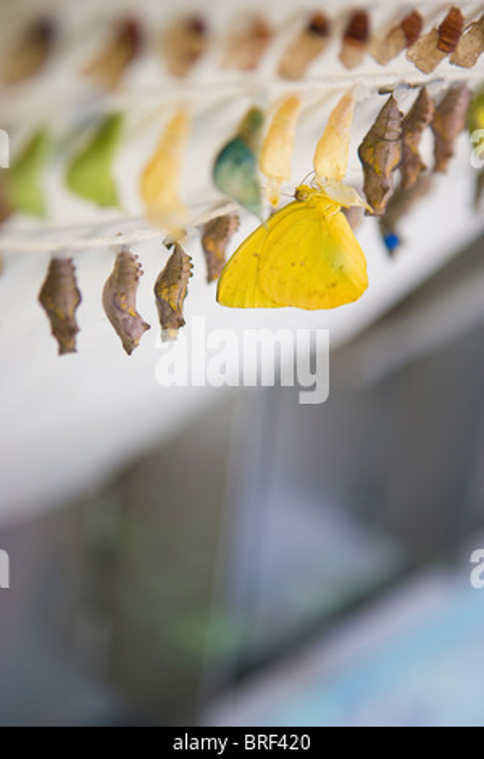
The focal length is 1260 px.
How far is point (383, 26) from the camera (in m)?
0.343
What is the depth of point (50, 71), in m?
0.288
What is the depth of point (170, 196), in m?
0.330
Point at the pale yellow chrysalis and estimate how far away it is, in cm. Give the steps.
Pixel: (166, 175)
Edge pixels: (160, 223), (179, 110)
Apparent span = sqrt((179 - 160)^2 + (223 - 110)^2) = 115 px
Actual span: about 3.0 cm
Depth = focal length * actual span / apparent span = 1260 * 3.0 / 115 = 32.9 cm
